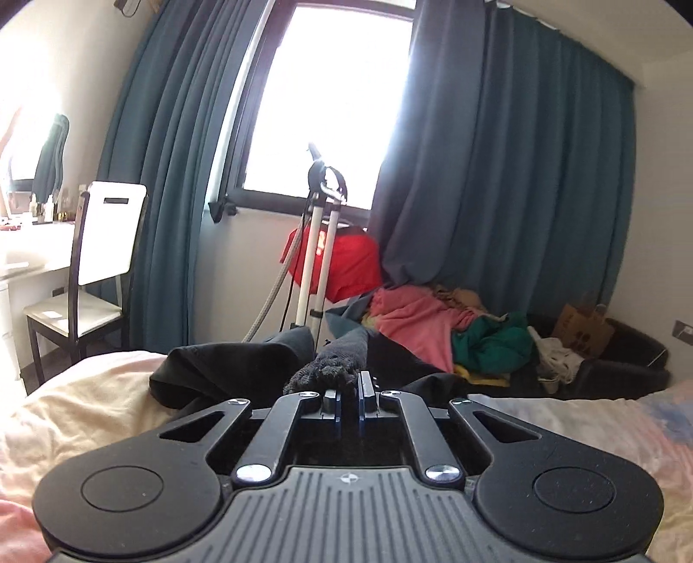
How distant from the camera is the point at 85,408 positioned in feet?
0.878

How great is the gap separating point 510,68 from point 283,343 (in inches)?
73.65

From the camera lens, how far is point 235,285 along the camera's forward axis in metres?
1.543

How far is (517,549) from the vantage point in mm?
37

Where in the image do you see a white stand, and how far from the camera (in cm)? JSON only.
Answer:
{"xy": [313, 241], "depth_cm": 98.5}

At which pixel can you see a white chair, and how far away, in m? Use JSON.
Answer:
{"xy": [104, 260], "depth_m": 0.907}

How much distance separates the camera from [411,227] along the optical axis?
4.680 ft

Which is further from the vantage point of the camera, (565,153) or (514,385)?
(565,153)

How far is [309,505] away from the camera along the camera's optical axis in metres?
0.052

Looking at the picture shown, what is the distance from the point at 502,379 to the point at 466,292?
0.497m

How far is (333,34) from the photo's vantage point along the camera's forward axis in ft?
4.498

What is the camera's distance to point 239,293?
155.1cm

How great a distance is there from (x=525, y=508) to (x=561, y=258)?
189.9cm

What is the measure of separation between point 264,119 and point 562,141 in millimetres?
1654

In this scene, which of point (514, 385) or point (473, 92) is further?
point (473, 92)

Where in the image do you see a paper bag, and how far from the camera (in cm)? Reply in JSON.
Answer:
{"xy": [581, 327], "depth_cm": 137.6}

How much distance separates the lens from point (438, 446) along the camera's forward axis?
0.070 metres

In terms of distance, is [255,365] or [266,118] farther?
[266,118]

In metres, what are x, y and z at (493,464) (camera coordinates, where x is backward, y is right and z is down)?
(-0.060, 0.031, 0.035)

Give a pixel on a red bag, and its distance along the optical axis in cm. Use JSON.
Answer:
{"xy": [351, 264], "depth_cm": 117.5}

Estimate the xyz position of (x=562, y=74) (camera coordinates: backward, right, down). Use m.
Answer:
(-1.232, 1.235, -1.352)
